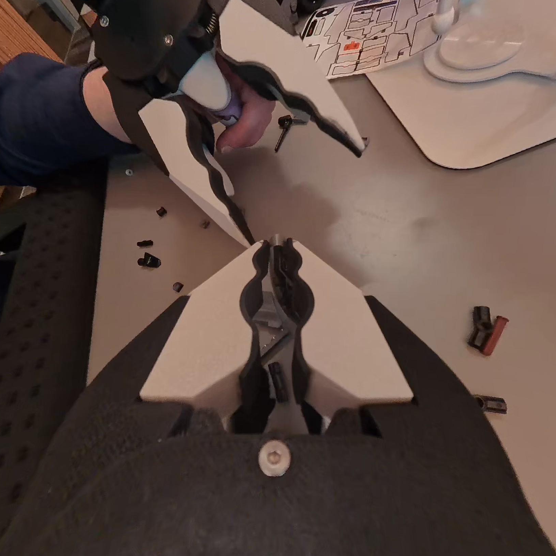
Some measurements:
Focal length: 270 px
Can you see whether the spot at pixel 145,409 or the spot at pixel 52,278 is farther from the camera?
Farther: the spot at pixel 52,278
Depth reading at the spot at pixel 58,280?
It's roughly 266mm from the lens.
Which is closer to the camera if you compare the spot at pixel 465,426 and the spot at pixel 131,261?
Looks like the spot at pixel 465,426.
camera to the spot at pixel 485,248 distance pls
176mm from the camera.
What's the camera's distance to the spot at pixel 313,497?
The depth is 46mm.
